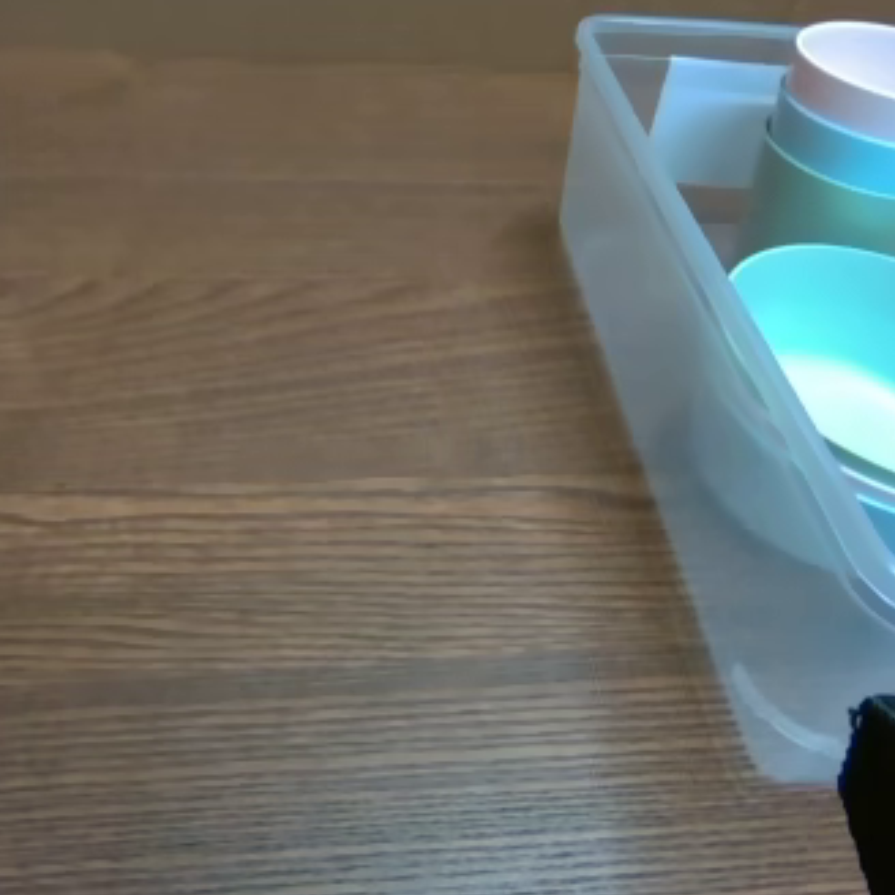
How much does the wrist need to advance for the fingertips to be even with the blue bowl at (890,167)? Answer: 246 millimeters
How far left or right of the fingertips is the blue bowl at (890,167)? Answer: 167 millimeters to the right
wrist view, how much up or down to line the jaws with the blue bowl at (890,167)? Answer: 13 millimeters up
